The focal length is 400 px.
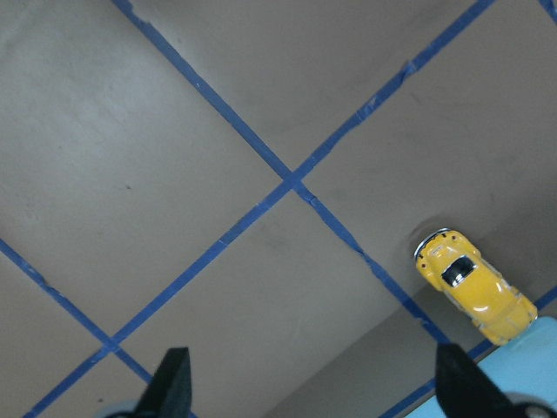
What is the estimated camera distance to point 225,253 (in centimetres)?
37.0

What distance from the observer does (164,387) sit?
0.118m

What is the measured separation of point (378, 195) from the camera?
13.82 inches

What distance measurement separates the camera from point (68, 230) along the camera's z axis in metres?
0.373

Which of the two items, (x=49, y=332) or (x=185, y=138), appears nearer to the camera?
(x=185, y=138)

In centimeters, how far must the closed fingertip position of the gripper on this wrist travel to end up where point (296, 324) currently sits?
22.9

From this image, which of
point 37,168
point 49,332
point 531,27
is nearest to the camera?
point 531,27

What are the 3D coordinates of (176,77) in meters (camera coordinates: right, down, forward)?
(-0.086, -0.109, 0.336)

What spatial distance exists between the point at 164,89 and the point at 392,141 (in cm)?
19.5

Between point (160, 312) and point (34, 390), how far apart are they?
168mm

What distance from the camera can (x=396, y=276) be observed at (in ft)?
1.210

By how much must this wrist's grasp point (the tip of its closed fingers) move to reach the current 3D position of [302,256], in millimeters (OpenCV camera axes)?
(8, -15, 207)

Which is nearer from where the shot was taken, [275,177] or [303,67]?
[303,67]

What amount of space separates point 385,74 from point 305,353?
10.33 inches

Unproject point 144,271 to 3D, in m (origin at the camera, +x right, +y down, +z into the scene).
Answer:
(-0.126, 0.058, 0.378)

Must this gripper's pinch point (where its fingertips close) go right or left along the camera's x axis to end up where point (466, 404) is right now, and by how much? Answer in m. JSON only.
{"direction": "right", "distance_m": 0.044}

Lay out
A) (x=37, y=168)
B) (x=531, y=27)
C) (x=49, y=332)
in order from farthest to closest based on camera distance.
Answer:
(x=49, y=332) → (x=37, y=168) → (x=531, y=27)

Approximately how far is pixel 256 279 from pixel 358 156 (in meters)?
0.145

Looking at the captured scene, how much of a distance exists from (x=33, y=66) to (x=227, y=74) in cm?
16.5

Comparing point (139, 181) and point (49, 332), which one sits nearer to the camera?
point (139, 181)

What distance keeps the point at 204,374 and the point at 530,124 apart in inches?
14.59

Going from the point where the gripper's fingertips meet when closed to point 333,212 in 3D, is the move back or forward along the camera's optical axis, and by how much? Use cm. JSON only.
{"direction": "forward", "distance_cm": 19.6}

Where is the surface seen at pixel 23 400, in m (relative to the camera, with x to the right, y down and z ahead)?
(-0.269, 0.200, 0.419)

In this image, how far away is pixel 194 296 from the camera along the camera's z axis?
38.2cm

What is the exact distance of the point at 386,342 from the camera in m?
0.384

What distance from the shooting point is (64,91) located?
34.3 centimetres

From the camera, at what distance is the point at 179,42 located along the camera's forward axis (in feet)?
1.079
